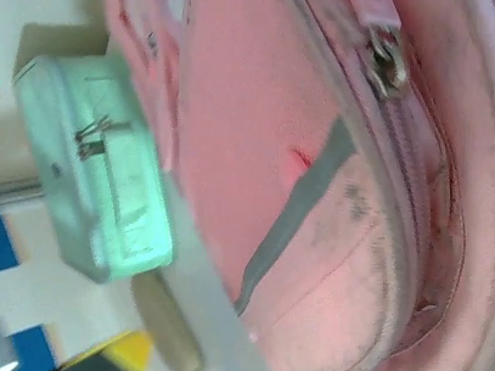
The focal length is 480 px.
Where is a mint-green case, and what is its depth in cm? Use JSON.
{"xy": [91, 139], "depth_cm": 48.8}
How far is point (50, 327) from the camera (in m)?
0.785
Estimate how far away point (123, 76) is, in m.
0.510
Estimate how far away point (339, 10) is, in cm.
10.8
